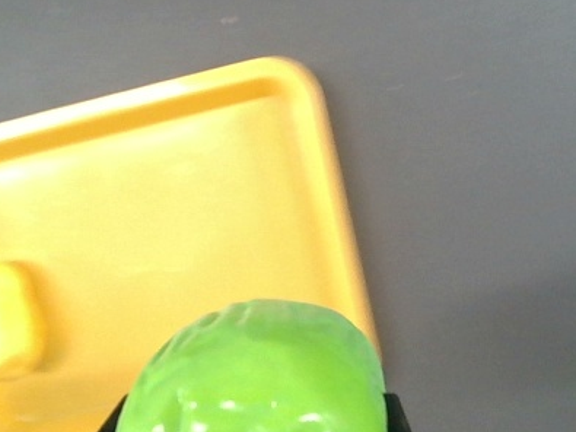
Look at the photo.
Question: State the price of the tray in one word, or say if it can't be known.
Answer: Unknown

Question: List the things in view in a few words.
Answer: Yellow tray, green rounded object, yellow object, grey surface

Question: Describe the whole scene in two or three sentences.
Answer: A yellow tray with rounded corners lies on a dark grey surface, with a yellow object partly visible on it at the left edge. A shiny, bright green rounded object fills the bottom of the view, with small dark parts showing on either side of it.

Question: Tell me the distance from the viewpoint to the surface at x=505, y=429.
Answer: 44.0 cm from the camera.

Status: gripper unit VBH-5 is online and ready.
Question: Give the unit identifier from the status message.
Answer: VBH-5

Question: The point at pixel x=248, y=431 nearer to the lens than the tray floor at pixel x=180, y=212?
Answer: yes

